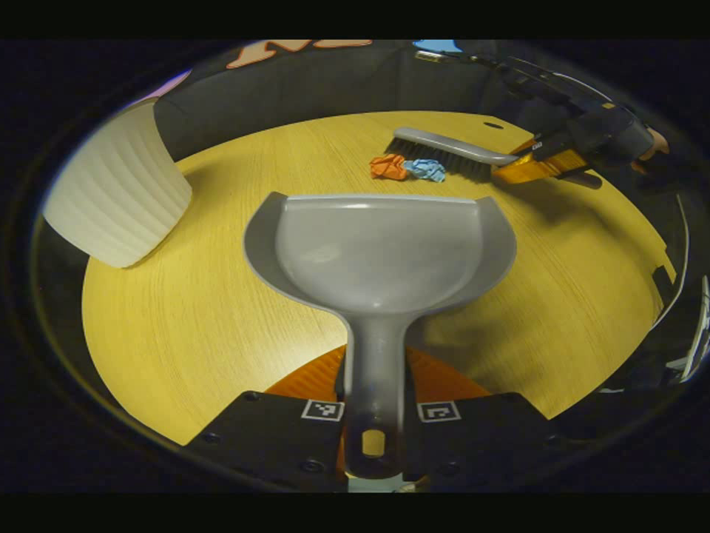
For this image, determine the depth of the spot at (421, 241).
19.1 cm.
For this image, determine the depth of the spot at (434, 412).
6.3 cm.
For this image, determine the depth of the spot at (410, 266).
18.2 cm.
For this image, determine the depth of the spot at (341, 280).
18.2 cm.
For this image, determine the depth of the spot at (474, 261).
17.5 cm.
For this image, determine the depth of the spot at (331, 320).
17.3 cm.
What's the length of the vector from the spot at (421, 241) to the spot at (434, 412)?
15.5 cm.
